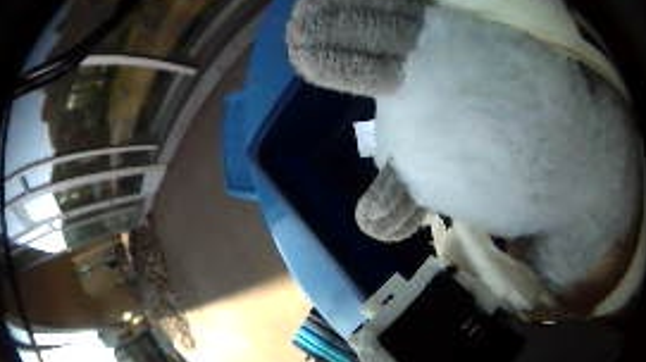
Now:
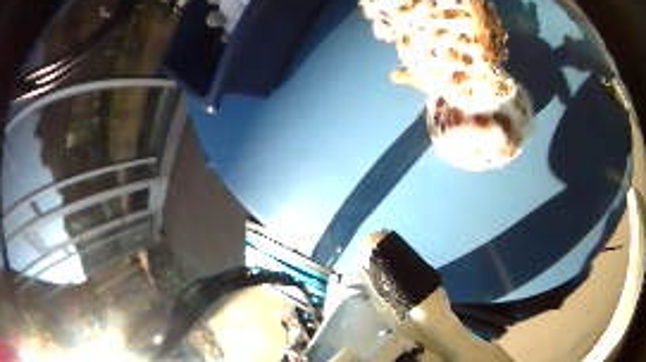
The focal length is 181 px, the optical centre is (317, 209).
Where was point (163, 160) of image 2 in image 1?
[163, 150]
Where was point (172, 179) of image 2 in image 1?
[170, 169]
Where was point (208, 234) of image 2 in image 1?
[202, 236]
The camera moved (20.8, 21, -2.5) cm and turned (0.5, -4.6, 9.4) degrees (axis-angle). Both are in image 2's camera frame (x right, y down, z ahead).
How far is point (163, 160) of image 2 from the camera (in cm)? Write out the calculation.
Same point in image 1: (163, 150)
Lens distortion: too large to triangulate
Estimated depth ~ 175.9 cm
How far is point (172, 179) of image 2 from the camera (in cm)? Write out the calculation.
Same point in image 1: (170, 169)
Lens distortion: too large to triangulate
Estimated depth ~ 206.1 cm
